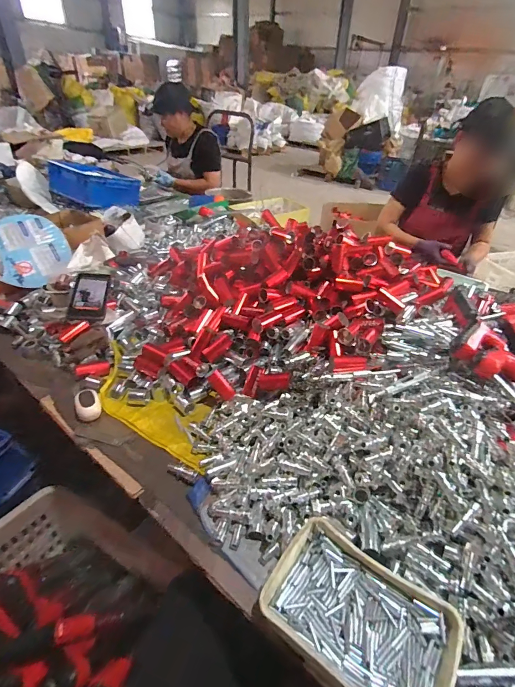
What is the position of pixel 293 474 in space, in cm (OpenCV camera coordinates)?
(5.5, 19.3, 53.0)

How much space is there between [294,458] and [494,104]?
1486 millimetres

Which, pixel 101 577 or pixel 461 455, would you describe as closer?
pixel 461 455

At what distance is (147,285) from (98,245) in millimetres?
228

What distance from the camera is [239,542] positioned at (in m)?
0.497

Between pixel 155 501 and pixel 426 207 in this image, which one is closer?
pixel 155 501

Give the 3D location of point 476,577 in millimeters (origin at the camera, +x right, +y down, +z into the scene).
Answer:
(277, 294, 441)

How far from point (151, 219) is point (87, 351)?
0.877 meters

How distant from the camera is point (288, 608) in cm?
42.8

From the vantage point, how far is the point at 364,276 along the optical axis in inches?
31.71

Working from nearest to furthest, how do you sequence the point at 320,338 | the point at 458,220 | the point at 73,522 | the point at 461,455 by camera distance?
the point at 461,455
the point at 320,338
the point at 73,522
the point at 458,220

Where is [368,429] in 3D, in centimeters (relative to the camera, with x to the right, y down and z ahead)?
(16.9, 12.9, 53.2)

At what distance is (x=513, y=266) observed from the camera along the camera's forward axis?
234.1cm

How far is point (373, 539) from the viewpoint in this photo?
47.1cm

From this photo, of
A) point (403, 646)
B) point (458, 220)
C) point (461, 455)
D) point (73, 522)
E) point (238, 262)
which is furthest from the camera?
point (458, 220)

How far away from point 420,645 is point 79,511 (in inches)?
34.48

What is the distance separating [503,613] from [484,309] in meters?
0.594

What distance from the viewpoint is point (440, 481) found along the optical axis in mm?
471

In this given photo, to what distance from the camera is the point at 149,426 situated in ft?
2.135

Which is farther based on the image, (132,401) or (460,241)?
(460,241)

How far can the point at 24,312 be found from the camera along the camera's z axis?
2.938 feet

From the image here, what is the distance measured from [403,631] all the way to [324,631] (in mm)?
93

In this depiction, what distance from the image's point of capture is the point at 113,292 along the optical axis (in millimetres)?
889
